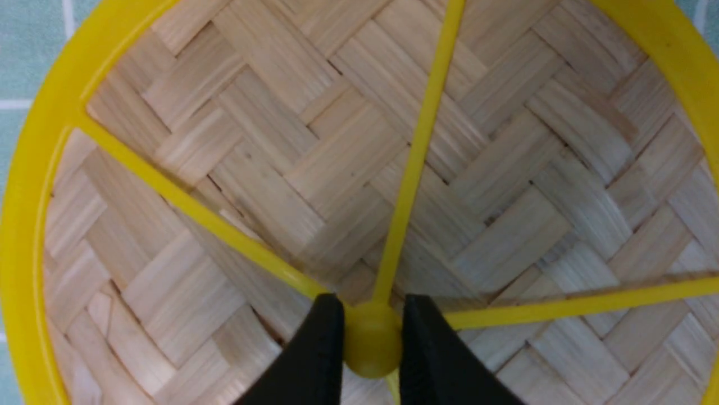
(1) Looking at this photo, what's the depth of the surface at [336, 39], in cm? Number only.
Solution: 12.8
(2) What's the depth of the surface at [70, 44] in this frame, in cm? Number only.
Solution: 13.7
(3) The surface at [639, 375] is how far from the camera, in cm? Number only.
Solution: 13.7
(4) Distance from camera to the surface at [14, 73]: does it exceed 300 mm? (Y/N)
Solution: N
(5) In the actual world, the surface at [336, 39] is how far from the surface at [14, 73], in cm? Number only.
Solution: 10.1
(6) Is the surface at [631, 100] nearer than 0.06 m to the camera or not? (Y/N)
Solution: N
